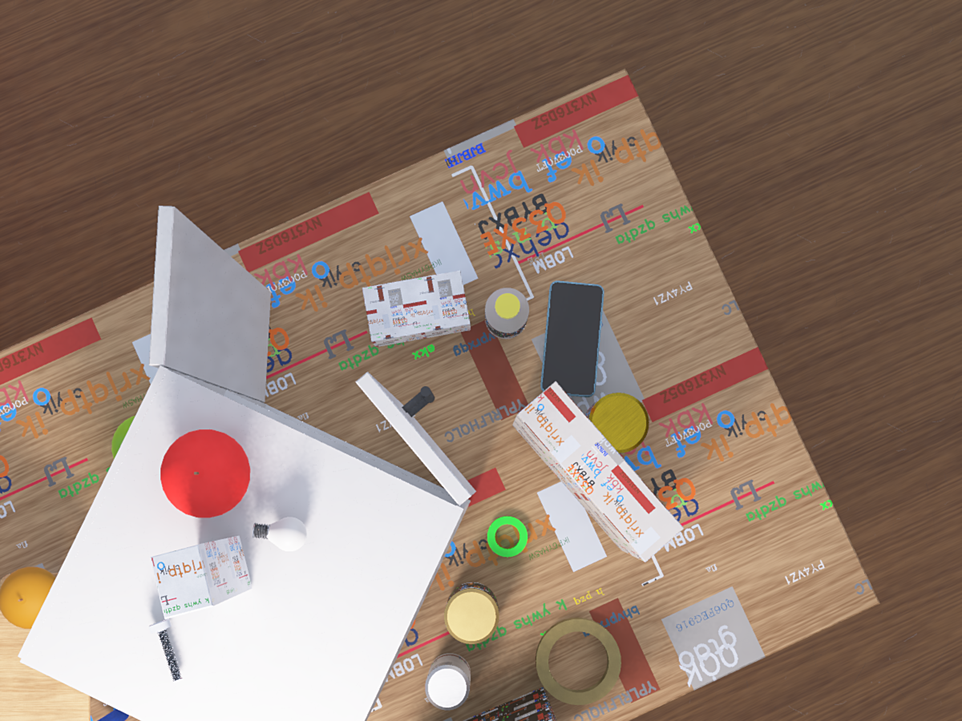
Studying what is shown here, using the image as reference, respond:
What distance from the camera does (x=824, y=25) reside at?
2.775 meters

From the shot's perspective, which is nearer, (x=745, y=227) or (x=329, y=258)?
(x=329, y=258)

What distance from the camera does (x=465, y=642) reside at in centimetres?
181.1

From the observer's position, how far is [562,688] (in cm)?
190.1

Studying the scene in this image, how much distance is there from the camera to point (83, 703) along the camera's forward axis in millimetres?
1725

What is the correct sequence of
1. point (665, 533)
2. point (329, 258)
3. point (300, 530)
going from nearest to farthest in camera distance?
point (300, 530) < point (665, 533) < point (329, 258)

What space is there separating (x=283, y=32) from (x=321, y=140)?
0.702ft

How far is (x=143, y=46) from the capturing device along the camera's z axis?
9.109 ft

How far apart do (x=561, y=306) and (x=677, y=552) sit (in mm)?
348

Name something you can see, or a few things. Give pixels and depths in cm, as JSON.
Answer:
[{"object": "can", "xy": [471, 613], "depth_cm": 181.1}, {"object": "box", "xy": [200, 576], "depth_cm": 113.7}]

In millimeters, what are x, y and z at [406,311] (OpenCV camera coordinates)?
(-92, -61, 1888)

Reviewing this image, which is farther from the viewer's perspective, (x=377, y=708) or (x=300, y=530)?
(x=377, y=708)

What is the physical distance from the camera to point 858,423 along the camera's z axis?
2716 millimetres

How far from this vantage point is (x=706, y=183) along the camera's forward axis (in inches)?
108.37

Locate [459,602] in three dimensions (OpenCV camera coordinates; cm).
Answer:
(-2.5, 28.9, 181.3)

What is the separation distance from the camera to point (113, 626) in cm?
132.4

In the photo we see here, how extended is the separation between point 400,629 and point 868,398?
63.08 inches

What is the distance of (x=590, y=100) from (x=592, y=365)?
349 millimetres
